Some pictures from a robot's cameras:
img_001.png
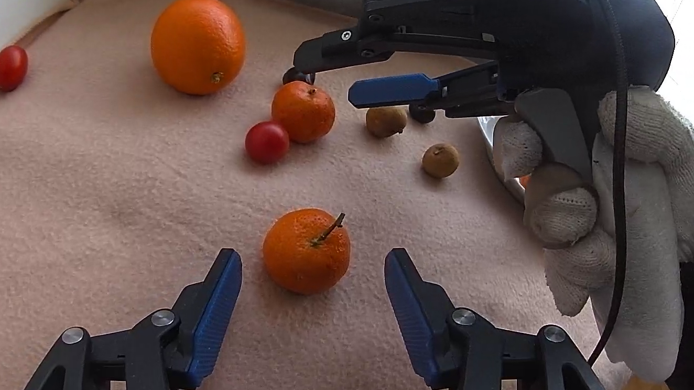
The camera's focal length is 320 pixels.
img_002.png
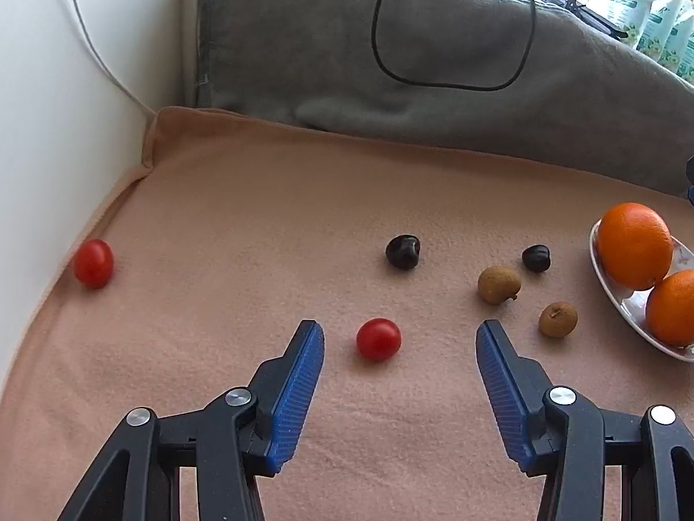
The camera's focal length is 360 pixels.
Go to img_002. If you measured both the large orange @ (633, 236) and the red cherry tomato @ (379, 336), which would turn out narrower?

red cherry tomato

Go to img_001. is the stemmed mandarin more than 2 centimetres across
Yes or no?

yes

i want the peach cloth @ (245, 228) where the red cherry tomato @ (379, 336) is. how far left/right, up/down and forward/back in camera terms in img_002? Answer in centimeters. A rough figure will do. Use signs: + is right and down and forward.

(+11, +6, -6)

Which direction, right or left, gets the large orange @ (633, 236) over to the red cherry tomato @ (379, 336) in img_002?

left

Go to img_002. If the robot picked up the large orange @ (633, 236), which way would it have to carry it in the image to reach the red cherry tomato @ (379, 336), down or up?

down

